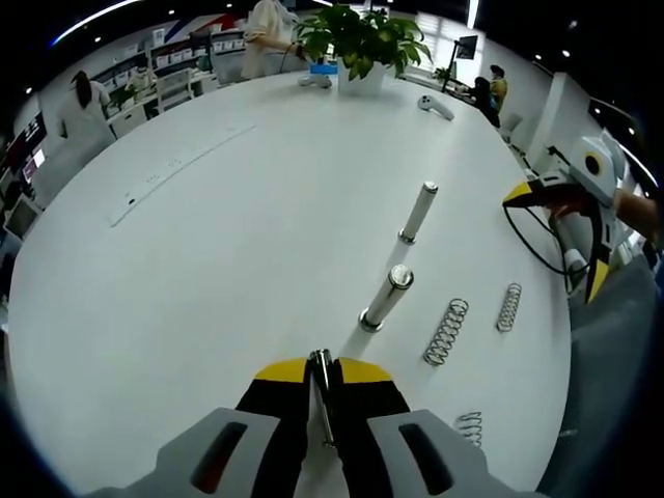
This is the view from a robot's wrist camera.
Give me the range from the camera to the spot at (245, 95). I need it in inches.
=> 21 inches
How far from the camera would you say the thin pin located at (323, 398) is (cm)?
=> 10 centimetres
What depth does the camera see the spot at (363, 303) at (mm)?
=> 147 millimetres
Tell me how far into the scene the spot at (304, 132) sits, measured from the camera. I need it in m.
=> 0.31 metres
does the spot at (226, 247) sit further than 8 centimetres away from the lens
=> yes
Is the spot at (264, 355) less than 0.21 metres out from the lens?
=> yes
